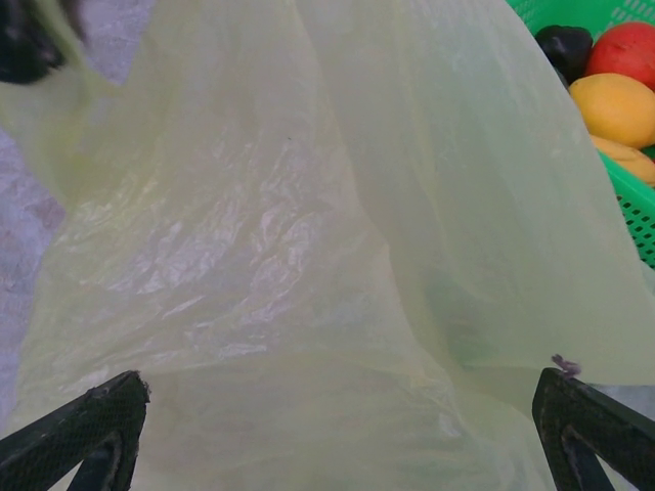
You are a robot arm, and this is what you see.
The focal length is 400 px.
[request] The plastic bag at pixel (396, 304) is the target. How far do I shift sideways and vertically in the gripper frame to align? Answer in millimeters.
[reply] right 40 millimeters, then down 80 millimeters
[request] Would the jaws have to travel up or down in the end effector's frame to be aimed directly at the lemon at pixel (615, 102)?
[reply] up
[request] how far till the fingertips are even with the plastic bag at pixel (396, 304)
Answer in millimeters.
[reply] 155 millimeters
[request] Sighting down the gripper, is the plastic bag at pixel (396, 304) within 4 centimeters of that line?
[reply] no
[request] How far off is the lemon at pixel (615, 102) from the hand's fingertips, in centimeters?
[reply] 38.4 centimeters
